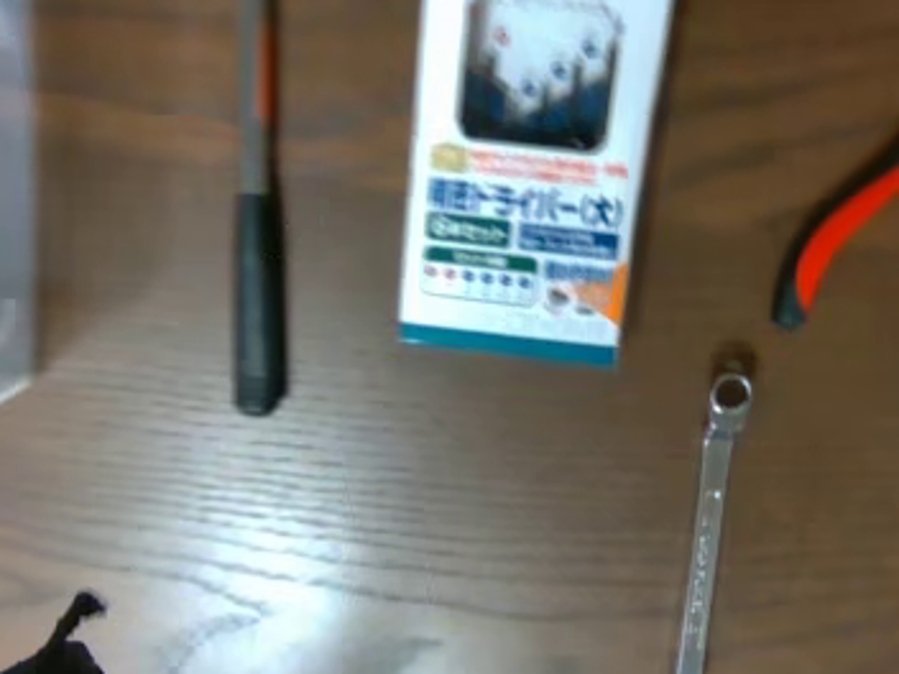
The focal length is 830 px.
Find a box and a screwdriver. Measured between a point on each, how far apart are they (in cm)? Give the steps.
Box: at (542, 19), depth ~ 25.8 cm
Screwdriver: at (259, 241), depth ~ 29.3 cm
Gap across the image ~ 11.6 cm
Depth gap = 29.3 - 25.8 = 3.5 cm
Total distance = sqrt(gap across the image**2 + depth gap**2) = sqrt(11.6**2 + 3.5**2) = 12.1 cm
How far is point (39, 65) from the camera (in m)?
0.290
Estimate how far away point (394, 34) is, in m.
0.280
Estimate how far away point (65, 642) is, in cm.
35.1
